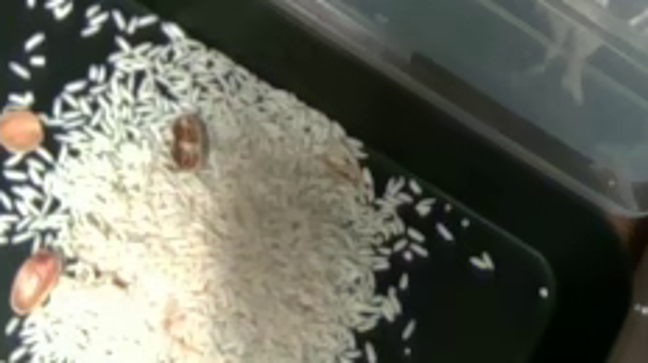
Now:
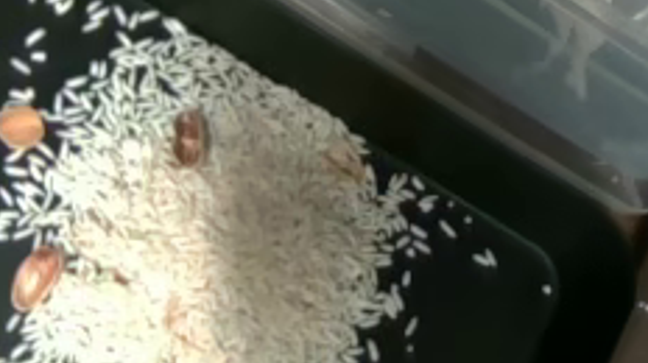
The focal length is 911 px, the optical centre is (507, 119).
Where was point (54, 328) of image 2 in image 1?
[53, 331]
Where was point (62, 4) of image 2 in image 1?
[61, 8]
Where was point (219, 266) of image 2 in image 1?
[217, 269]
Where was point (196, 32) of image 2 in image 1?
[195, 36]
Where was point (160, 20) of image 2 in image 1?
[159, 25]
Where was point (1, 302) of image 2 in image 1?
[0, 306]
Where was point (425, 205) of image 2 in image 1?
[423, 208]
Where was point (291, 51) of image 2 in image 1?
[289, 55]
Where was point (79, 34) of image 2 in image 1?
[78, 39]
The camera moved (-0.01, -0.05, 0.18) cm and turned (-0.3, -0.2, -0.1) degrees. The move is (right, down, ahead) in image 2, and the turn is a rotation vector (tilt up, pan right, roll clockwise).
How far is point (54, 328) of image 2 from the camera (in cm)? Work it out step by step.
Match in image 1: (53, 331)
Lens distortion: small
With the camera's turn undone = (53, 331) rotated by (0.3, 0.2, 0.1) degrees = (57, 325)
Parallax in x = 57 − 54 = 3 px, too small to triangulate
Depth by eye ≈ 26.4 cm
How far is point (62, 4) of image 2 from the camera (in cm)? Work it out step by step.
Match in image 1: (61, 8)
Lens distortion: small
With the camera's turn undone = (61, 8) rotated by (0.3, 0.2, 0.1) degrees = (65, 3)
Parallax in x = 65 − 62 = 3 px, too small to triangulate
Depth by eye ≈ 28.6 cm
